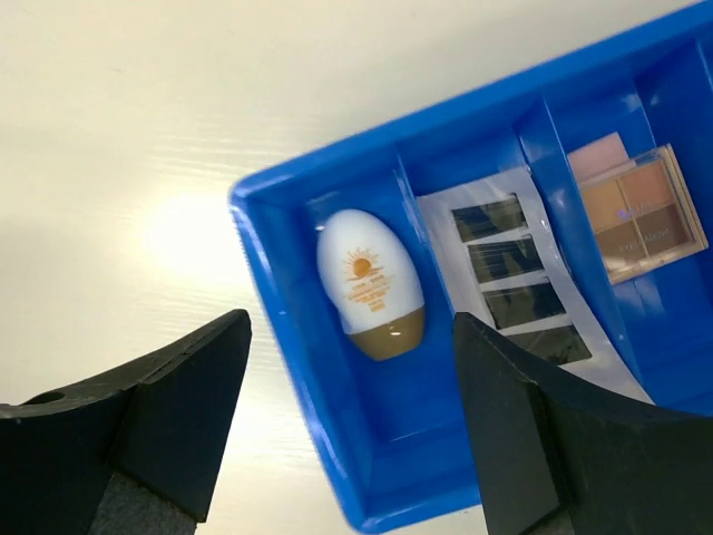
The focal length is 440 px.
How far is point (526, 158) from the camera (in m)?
0.282
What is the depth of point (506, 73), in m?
0.288
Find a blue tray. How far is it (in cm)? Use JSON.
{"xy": [384, 420], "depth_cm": 30.5}
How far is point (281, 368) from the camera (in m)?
0.312
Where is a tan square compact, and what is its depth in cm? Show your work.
Location: (642, 214)
Endpoints: (622, 162), (660, 265)
Size in pixels = √((660 - 622)² + (265 - 162)²) = 110 px
Actual size ≈ 6.6 cm
Distance from the camera = focal length · actual size / size in pixels = 440 · 6.6 / 110 = 26.4 cm
